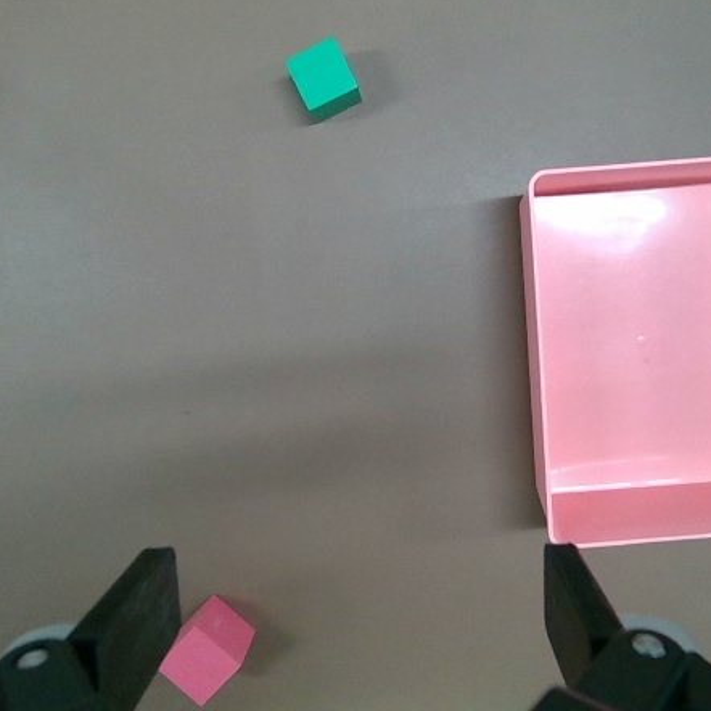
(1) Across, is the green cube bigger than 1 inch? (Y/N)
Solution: Y
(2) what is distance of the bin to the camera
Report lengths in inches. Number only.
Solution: 24.2
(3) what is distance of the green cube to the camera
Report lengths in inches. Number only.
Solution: 21.6
